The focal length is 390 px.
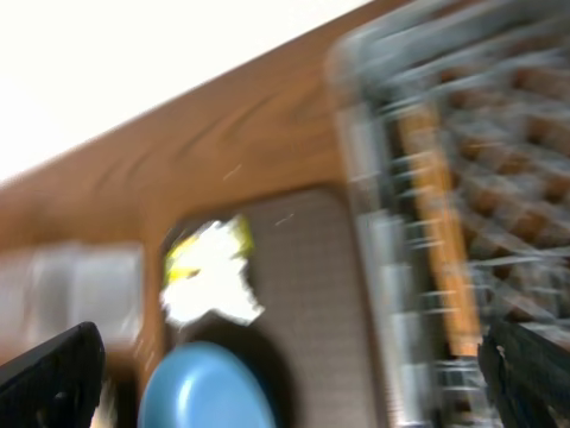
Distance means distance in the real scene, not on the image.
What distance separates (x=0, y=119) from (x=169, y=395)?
0.49 metres

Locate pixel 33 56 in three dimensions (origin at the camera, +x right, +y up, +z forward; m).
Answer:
(-0.308, 0.193, 0.467)

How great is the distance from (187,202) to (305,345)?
262mm

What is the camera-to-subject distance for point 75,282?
0.66 meters

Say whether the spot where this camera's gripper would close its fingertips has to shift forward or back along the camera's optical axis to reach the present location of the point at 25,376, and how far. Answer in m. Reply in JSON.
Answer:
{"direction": "back", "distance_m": 0.026}

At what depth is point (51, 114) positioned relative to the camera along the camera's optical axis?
1.973ft

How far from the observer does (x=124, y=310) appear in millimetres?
590

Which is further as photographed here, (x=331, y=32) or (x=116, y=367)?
(x=116, y=367)

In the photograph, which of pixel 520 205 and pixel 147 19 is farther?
pixel 147 19

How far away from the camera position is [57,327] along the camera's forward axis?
0.68m

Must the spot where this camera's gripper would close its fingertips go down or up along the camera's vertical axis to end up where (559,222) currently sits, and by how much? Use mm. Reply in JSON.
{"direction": "up", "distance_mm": 27}

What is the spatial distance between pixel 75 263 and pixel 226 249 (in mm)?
350

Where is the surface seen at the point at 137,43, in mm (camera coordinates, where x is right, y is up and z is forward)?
(-179, 207, 465)

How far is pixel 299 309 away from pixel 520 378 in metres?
0.37

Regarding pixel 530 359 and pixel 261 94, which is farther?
pixel 261 94

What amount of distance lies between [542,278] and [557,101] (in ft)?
0.50

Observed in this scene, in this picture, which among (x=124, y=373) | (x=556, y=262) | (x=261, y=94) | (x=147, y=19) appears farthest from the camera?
(x=124, y=373)

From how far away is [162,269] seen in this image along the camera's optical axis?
1.849 ft

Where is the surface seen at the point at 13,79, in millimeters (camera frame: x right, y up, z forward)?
(-358, 178, 504)

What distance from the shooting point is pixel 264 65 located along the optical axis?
1.680 ft

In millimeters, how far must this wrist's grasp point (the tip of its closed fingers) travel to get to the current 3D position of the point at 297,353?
357

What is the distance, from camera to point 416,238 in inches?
14.64

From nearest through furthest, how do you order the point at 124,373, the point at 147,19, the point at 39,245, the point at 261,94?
the point at 147,19
the point at 261,94
the point at 124,373
the point at 39,245

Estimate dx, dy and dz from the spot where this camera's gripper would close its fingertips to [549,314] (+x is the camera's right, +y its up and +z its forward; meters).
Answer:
(0.214, -0.047, 0.214)

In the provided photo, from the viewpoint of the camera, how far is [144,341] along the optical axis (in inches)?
22.17

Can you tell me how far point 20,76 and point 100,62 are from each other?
11.0 cm

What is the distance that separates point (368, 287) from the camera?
399 mm
